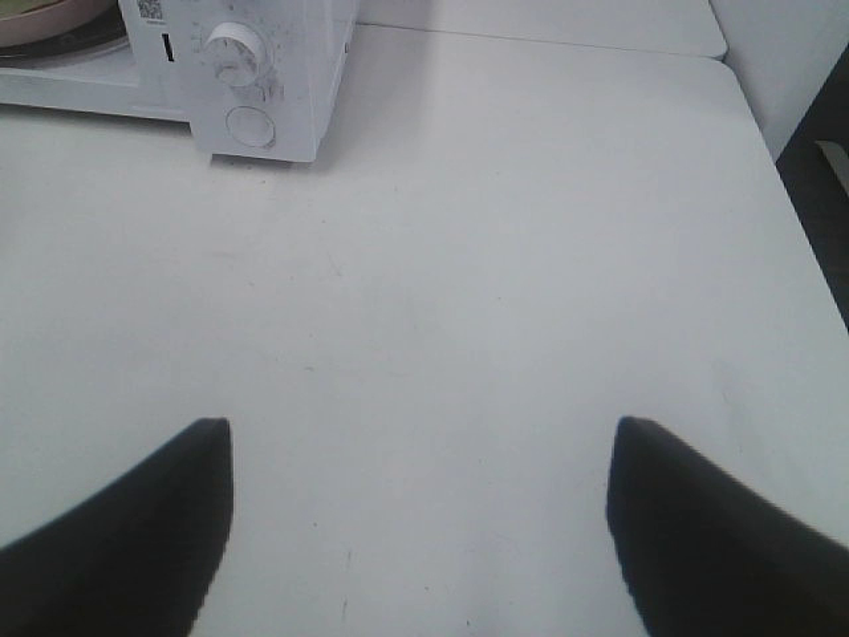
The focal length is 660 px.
Q1. narrower than 8 cm, the round button located at (248, 125)?
A1. yes

